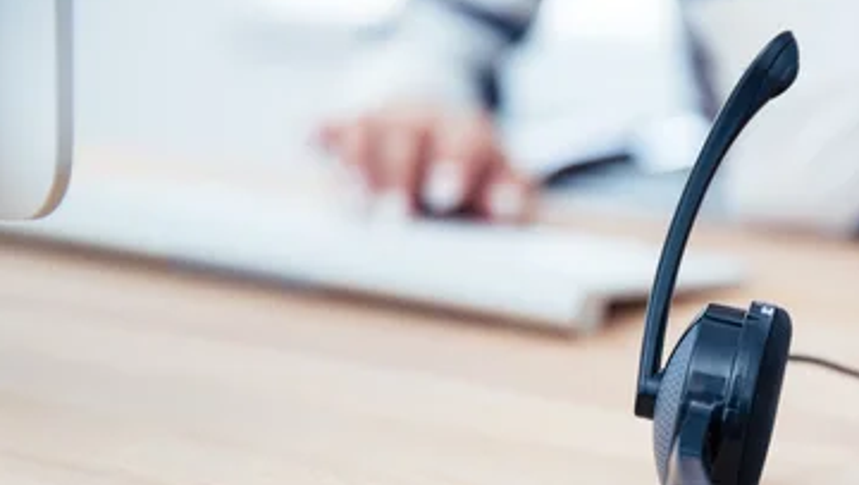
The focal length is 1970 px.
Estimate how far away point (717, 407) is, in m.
0.466
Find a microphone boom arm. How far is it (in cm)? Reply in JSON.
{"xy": [697, 185], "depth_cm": 49.4}
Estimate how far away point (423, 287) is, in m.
0.716
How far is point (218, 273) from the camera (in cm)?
77.0
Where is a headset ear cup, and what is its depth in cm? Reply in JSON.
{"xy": [762, 404], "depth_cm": 47.4}
